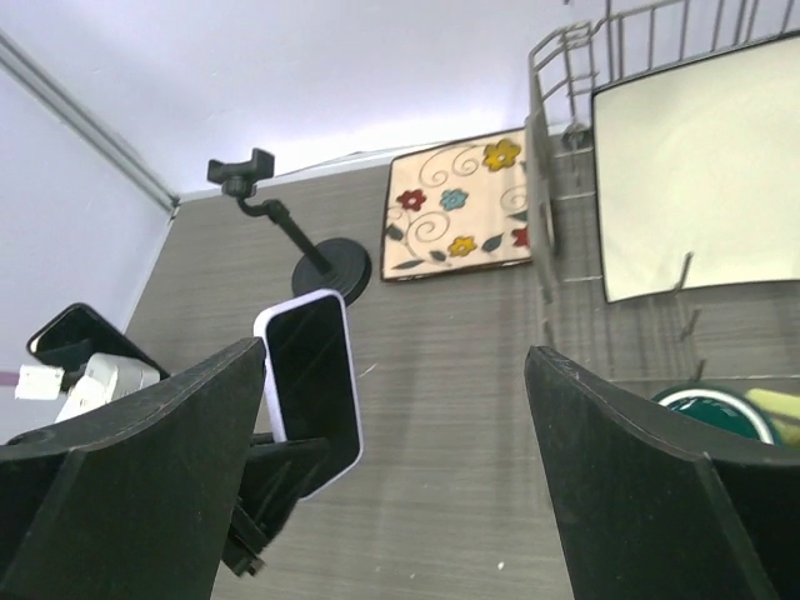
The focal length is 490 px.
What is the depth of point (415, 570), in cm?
43.6
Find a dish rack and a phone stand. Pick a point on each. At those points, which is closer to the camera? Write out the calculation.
Dish rack: pixel (731, 336), depth ≈ 44.0 cm
Phone stand: pixel (338, 263), depth ≈ 63.6 cm
Compare the depths: 44.0 < 63.6
Closer: dish rack
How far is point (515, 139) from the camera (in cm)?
63.7
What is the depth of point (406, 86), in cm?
66.5
